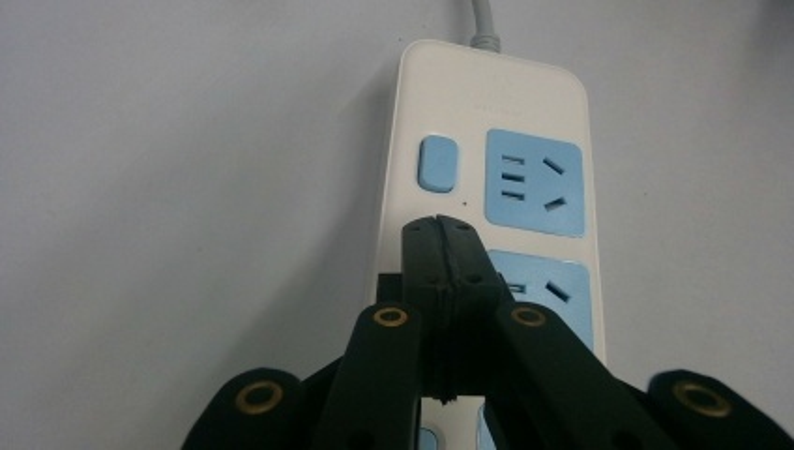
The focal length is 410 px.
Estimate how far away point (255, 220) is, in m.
0.140
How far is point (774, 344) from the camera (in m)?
0.159
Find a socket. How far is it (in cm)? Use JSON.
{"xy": [532, 182], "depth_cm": 13.0}
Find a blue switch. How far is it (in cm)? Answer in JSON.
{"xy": [435, 164], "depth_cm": 12.5}
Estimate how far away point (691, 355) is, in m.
0.151
